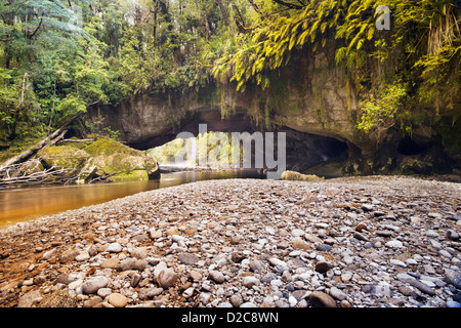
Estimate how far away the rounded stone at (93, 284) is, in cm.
147.8
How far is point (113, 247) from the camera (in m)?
2.043
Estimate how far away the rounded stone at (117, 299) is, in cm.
132.6
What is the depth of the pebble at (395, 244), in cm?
193.7
